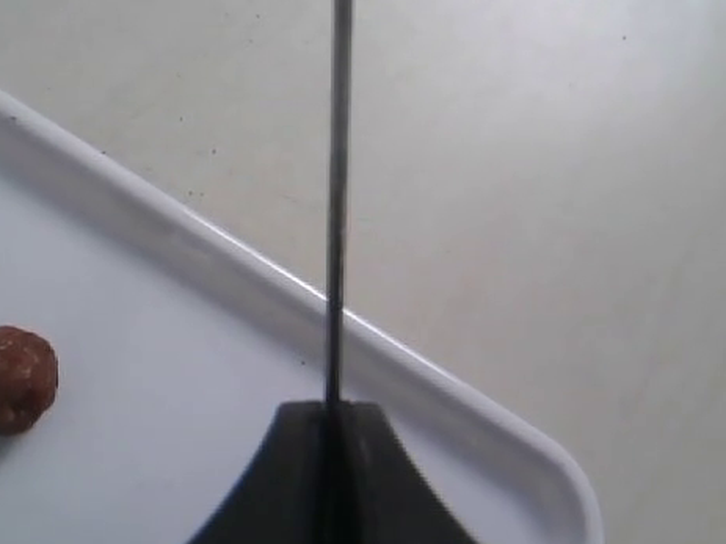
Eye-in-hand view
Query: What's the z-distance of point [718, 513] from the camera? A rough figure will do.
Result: ~28 centimeters
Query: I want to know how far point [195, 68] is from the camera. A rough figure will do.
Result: ~25 centimeters
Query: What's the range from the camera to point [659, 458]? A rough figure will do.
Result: ~28 centimeters
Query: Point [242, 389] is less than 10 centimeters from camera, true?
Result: No
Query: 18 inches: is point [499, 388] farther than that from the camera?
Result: No
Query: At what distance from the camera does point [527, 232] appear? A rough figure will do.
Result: ~29 centimeters
